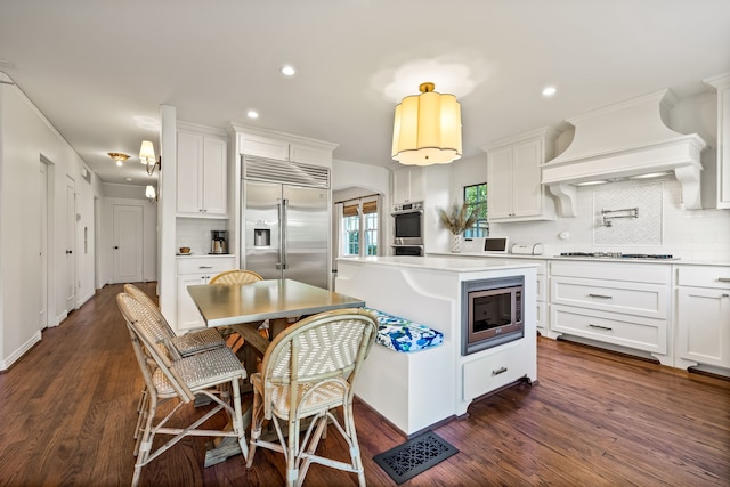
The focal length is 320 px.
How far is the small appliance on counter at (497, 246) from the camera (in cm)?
474.2
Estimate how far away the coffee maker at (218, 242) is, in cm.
447.7
